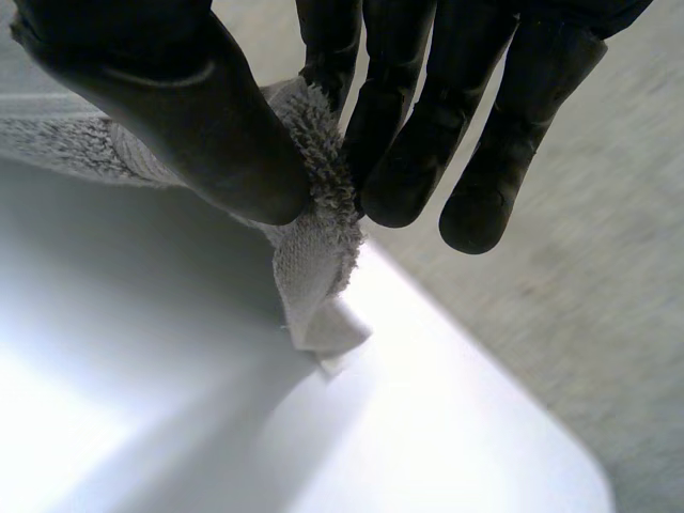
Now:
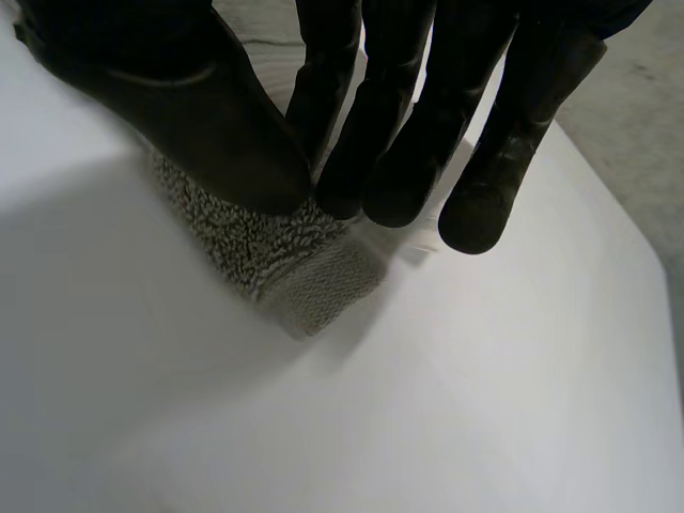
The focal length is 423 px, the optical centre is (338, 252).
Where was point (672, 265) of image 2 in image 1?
[618, 473]
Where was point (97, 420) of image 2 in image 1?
out of view
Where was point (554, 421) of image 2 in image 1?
out of view
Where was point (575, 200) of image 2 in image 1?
[487, 451]
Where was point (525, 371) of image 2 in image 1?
out of view
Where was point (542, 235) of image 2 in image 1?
out of view
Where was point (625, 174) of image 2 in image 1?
[545, 384]
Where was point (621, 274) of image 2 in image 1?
out of view
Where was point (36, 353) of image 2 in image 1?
out of view
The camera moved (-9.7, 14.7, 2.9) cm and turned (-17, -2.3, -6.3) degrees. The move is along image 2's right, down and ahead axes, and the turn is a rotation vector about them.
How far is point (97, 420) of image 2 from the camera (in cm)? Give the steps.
In image 1: out of view, so can't triangulate
Estimated depth ~ 11.5 cm
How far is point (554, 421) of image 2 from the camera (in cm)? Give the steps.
In image 1: out of view, so can't triangulate
Estimated depth ~ 24.0 cm
